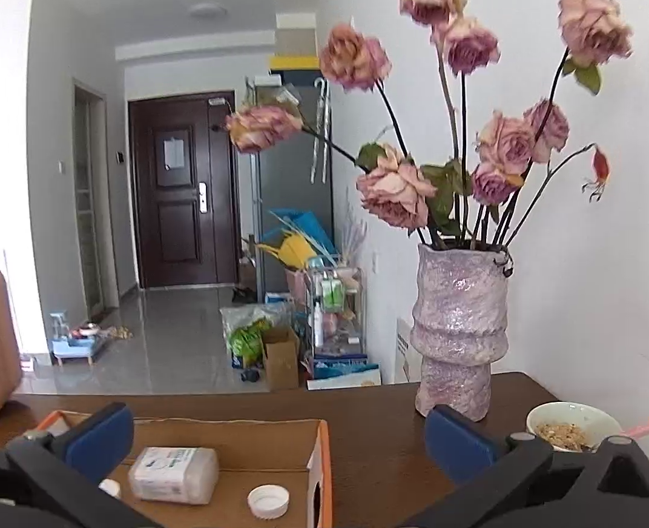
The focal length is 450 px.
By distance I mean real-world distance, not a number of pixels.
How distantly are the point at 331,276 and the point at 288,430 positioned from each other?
5.297ft

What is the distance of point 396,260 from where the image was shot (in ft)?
5.306

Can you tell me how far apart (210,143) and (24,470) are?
4776 mm

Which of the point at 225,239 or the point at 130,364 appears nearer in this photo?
the point at 130,364

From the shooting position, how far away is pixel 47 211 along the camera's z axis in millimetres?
2621

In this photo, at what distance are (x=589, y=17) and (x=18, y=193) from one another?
2921mm

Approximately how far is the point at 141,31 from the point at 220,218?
2.116 meters

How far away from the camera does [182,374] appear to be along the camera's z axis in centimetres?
252.2

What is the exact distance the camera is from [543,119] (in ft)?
1.428

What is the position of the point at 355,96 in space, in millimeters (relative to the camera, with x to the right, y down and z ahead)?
(167, -841, 2156)

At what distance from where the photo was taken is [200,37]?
3993 mm

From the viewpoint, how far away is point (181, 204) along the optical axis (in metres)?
4.566

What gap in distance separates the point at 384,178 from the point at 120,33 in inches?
166.71

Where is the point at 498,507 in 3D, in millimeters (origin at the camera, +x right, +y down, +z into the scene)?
(30, 39, 63)

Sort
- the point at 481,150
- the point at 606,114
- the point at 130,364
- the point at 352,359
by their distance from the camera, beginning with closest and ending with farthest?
the point at 481,150, the point at 606,114, the point at 352,359, the point at 130,364

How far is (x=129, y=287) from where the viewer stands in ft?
14.516

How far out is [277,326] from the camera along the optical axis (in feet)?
8.615

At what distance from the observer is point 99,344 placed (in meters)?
2.819

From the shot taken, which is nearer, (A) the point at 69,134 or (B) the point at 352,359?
(B) the point at 352,359

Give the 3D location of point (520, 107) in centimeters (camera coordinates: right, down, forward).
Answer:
(35.1, -28.0, 71.5)

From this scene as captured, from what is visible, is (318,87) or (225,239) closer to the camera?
(318,87)

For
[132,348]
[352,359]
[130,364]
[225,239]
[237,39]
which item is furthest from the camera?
[225,239]

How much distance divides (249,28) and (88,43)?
150.7cm
